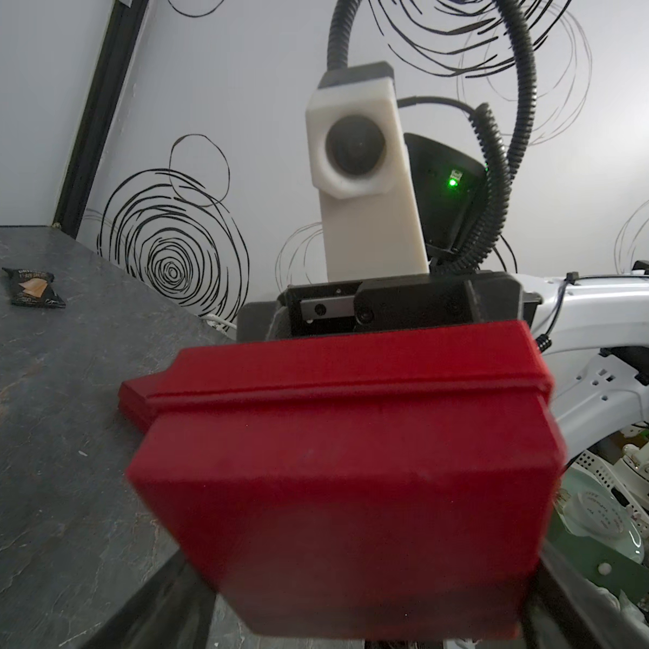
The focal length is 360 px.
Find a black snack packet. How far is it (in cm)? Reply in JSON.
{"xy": [32, 291], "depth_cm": 46.9}
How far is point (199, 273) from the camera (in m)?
0.712
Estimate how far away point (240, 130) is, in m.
0.636
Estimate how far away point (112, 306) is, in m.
0.557
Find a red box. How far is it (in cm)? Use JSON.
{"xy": [345, 469], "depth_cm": 6.4}
